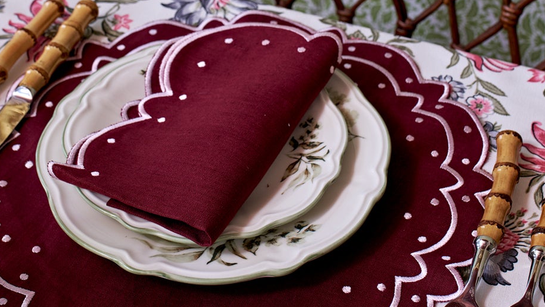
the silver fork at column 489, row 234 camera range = 82.2 cm
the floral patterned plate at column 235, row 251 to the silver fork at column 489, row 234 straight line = 17.4 cm
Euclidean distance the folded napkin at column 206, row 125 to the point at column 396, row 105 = 17.5 cm
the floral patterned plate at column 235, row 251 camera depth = 81.5 cm
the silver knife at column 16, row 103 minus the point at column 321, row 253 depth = 15.3 cm
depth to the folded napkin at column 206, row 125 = 86.7 cm
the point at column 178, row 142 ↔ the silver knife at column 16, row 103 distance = 16.7 cm
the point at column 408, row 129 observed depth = 93.3 cm
